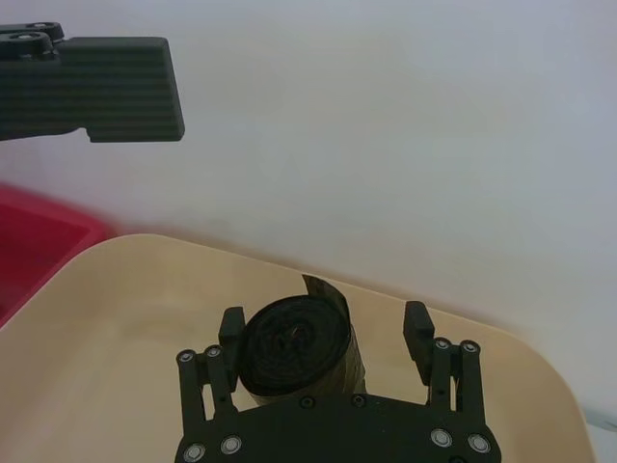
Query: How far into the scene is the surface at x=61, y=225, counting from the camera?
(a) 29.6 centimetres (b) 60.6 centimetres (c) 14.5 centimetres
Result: a
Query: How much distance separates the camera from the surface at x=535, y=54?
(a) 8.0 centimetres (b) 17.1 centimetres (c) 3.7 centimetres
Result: b
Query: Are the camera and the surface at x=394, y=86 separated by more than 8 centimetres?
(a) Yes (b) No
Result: a
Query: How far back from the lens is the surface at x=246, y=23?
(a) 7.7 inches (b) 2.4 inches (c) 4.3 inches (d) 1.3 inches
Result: a
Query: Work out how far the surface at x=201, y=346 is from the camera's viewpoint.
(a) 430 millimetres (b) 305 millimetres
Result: b
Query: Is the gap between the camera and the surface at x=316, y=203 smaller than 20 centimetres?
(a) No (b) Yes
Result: a
